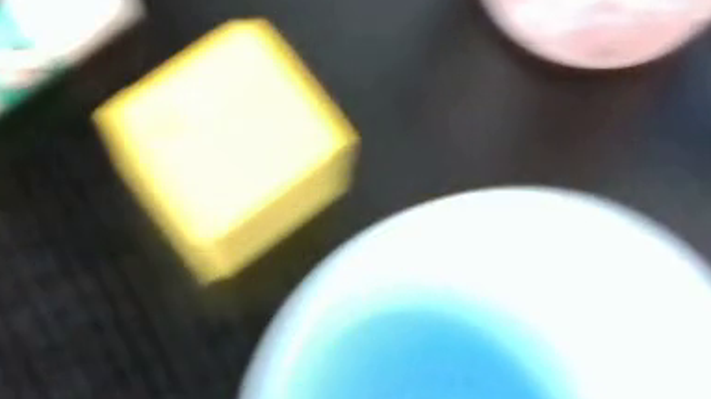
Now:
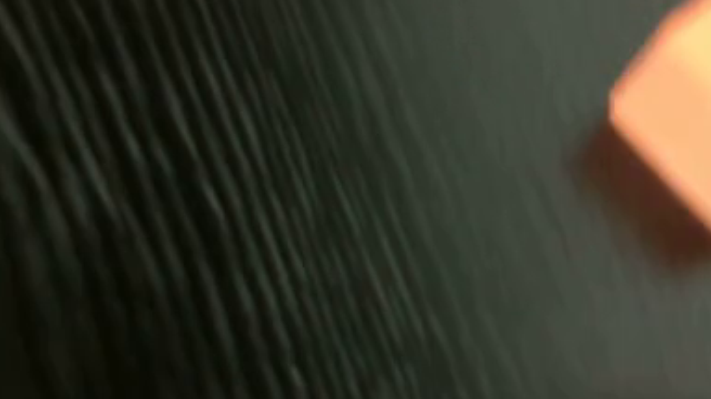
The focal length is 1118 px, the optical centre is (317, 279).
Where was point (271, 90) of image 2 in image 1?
out of view
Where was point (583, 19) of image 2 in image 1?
out of view
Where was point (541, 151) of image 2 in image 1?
out of view
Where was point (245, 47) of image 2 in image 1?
out of view
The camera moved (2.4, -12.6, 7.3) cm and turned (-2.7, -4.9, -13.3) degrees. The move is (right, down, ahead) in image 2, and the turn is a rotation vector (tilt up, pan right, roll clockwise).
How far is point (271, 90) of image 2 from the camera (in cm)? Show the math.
Same point in image 1: out of view, so can't triangulate
Depth ≈ 22.9 cm
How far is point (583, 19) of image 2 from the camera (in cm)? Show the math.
Same point in image 1: out of view, so can't triangulate
Depth ≈ 23.2 cm
